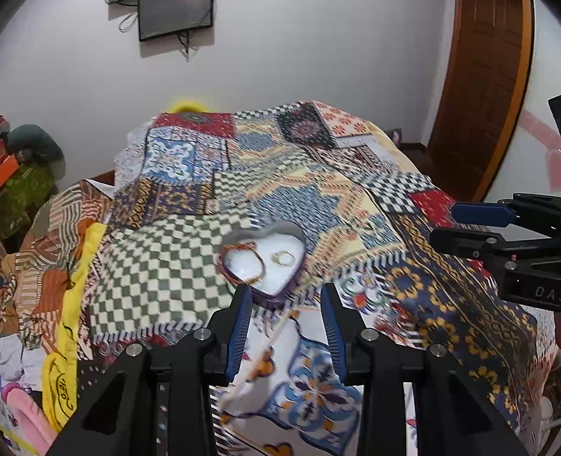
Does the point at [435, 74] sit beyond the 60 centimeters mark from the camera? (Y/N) Y
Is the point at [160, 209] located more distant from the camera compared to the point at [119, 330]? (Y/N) Y
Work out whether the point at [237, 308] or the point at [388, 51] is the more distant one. the point at [388, 51]
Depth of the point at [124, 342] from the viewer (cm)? around 21.0 centimeters
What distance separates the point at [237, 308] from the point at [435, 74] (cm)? around 234.8 centimeters
